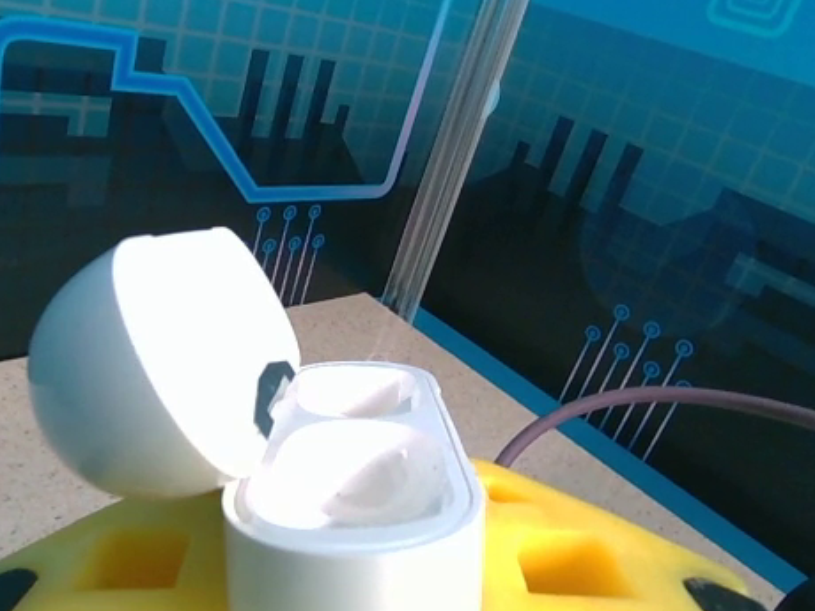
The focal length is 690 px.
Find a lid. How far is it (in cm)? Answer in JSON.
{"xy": [163, 353], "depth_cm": 5.9}
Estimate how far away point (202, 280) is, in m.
0.073
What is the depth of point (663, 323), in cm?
72.4
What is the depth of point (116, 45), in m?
0.547
